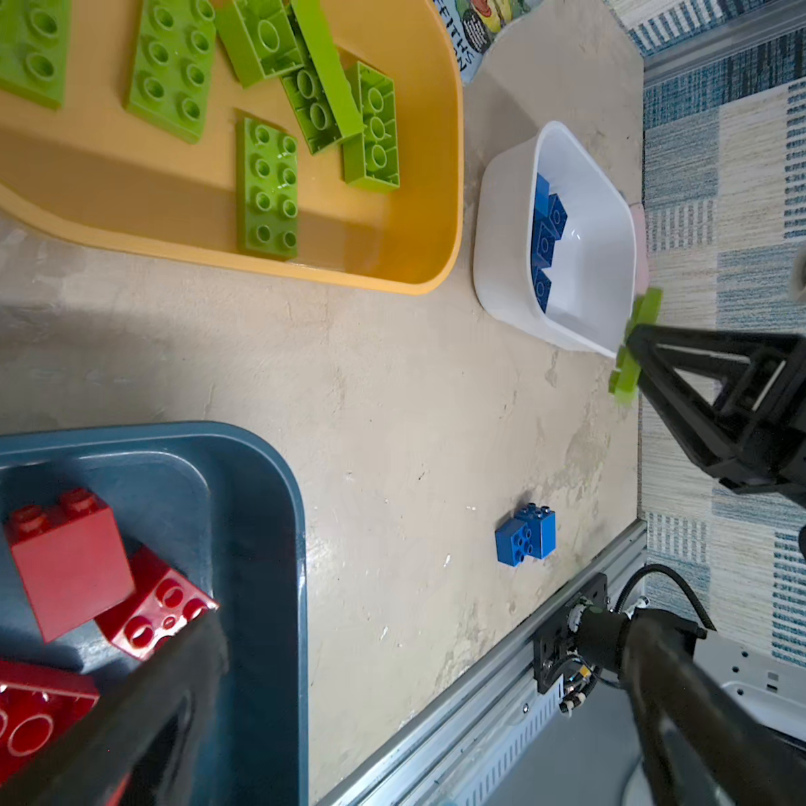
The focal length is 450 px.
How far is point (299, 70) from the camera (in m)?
0.25
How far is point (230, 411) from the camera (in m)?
0.24
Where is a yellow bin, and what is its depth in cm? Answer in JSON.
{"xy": [79, 169], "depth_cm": 19.0}
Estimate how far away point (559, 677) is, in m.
0.53
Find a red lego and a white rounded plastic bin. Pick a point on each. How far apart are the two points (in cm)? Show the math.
Red lego: pixel (66, 541), depth ≈ 16.8 cm
White rounded plastic bin: pixel (594, 261), depth ≈ 54.4 cm
Offset in the image plane ≈ 39.0 cm
Depth offset = 54.4 - 16.8 = 37.6 cm
Straight-line distance = √(offset in the image plane² + depth offset²) = √(39.0² + 37.6²) = 54.2 cm
